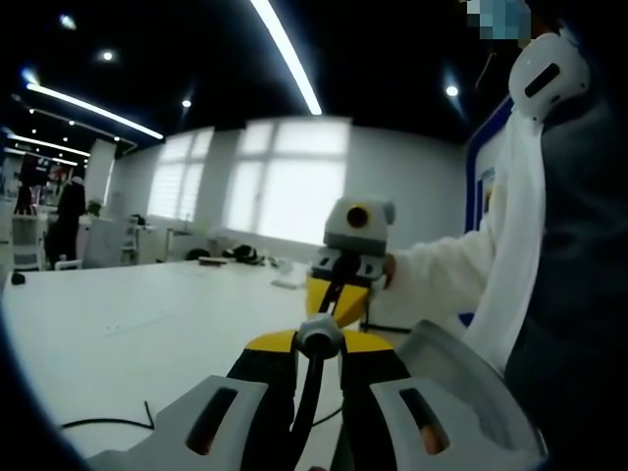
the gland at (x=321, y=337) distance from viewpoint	0.09 m
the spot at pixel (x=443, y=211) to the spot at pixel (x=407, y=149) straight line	0.91 m
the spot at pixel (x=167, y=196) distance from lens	3.08 m
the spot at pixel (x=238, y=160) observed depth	2.82 m
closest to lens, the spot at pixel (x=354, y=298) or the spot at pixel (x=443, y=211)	the spot at pixel (x=354, y=298)
